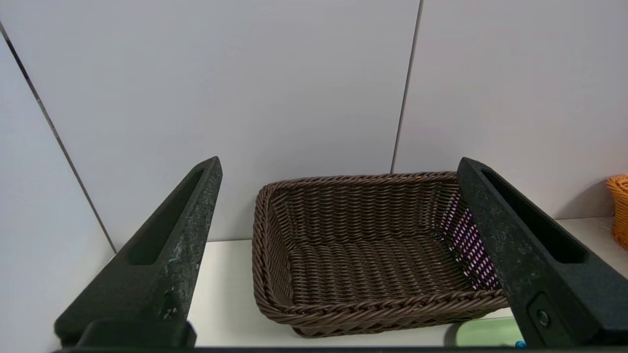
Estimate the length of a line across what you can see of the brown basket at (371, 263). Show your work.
True span ≈ 18.7 cm
Edge pixels: (372, 176), (383, 330)
Apparent span = √((383 - 372)² + (330 - 176)²) = 154 px
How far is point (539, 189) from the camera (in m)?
0.484
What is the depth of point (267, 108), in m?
0.375
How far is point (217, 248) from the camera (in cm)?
46.9
